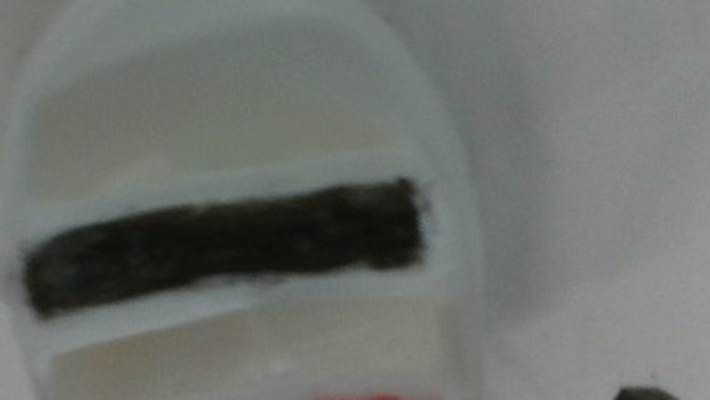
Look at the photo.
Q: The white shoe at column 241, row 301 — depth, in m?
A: 0.110m.
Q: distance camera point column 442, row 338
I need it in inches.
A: 4.6in.
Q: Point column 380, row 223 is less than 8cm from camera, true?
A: Nope.
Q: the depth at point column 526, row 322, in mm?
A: 149mm.
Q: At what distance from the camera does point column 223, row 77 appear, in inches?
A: 4.6in.
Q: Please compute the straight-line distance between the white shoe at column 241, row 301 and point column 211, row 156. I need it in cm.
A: 1.6cm.
